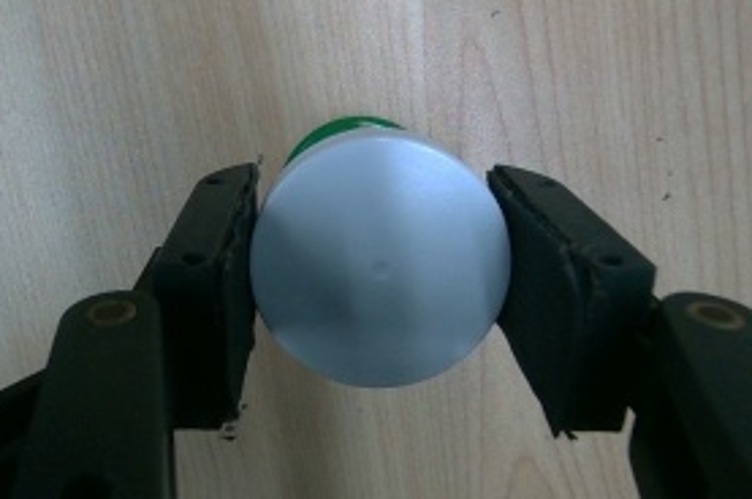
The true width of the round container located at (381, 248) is 1.5 in.
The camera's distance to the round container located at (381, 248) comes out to 3.4 in.
